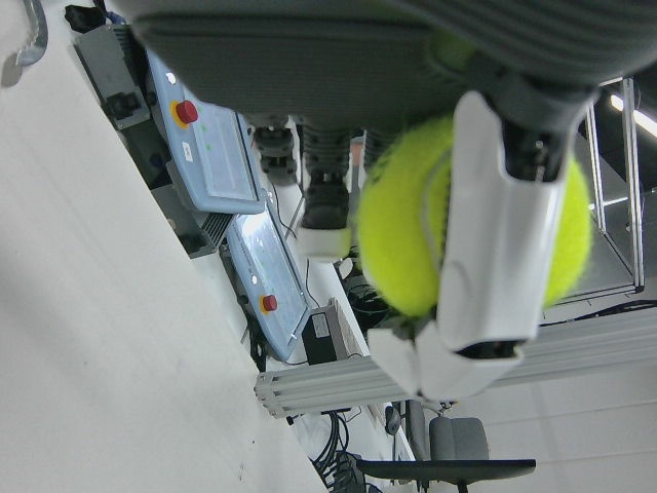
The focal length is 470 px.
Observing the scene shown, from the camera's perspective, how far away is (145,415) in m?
0.443

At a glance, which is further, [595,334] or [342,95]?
[595,334]

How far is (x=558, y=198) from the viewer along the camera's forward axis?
0.078 m

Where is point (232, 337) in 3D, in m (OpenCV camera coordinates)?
(-0.131, 0.124, 0.635)

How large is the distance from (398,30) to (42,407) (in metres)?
0.376

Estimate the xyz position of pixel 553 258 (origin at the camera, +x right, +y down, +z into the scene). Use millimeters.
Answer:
(49, 3, 103)

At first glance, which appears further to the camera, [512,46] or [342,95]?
[342,95]

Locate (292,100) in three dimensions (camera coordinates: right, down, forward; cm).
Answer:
(-0.7, -2.8, 9.1)

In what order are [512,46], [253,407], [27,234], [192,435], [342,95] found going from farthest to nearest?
[253,407] → [192,435] → [27,234] → [342,95] → [512,46]

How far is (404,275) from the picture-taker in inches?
4.11

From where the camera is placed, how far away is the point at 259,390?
0.680 meters

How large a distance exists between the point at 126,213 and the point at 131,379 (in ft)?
0.536

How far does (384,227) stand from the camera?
0.104 m

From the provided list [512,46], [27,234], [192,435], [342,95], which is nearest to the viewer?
[512,46]

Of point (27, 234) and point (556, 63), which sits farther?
point (27, 234)

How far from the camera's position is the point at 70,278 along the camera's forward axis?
1.290 feet

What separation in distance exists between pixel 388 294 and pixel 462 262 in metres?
0.028

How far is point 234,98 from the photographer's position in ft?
0.298

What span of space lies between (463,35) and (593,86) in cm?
2.1

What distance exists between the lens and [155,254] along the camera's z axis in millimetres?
508

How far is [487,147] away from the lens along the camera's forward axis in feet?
0.246

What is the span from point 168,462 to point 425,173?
46.6 cm
